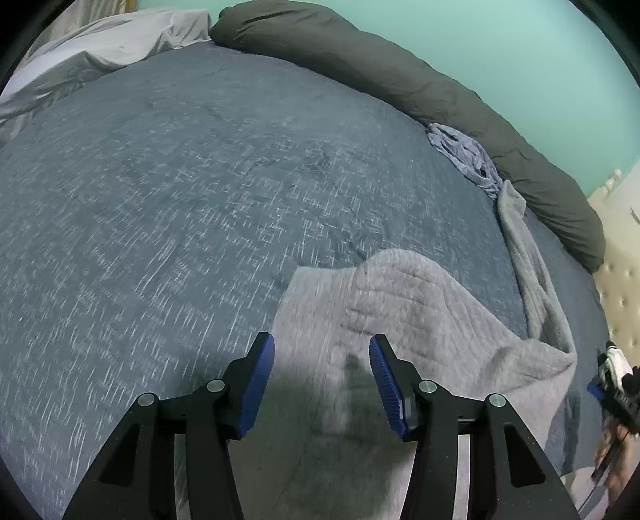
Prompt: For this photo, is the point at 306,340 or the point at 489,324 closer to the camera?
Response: The point at 306,340, I think.

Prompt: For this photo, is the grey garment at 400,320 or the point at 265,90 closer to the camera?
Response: The grey garment at 400,320, I think.

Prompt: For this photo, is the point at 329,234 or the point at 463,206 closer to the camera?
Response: The point at 329,234, I think.

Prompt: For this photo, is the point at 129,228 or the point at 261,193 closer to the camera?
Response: The point at 129,228, I think.

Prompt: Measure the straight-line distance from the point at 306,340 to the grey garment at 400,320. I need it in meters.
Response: Straight line: 0.063 m.

